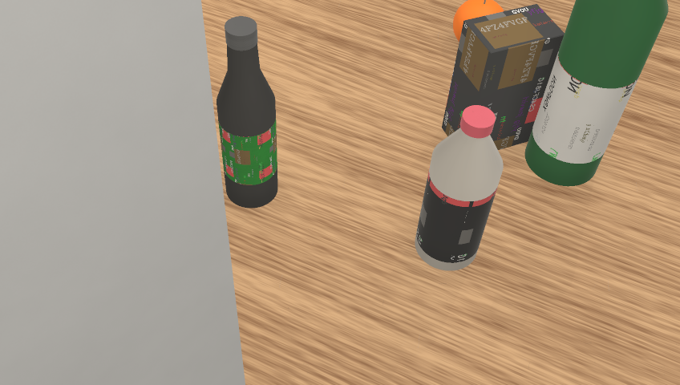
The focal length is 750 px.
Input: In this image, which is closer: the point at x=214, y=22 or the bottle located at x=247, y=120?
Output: the bottle located at x=247, y=120
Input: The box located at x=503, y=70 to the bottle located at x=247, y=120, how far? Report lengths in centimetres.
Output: roughly 28.8 cm
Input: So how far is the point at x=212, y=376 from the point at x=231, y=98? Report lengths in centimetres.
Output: roughly 28.2 cm
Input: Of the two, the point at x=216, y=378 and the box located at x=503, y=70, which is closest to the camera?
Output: the point at x=216, y=378
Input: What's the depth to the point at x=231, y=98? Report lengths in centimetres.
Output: roughly 73.6 cm
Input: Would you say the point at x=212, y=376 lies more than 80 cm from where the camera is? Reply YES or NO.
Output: NO
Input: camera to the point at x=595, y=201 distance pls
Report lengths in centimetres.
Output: roughly 87.9 cm
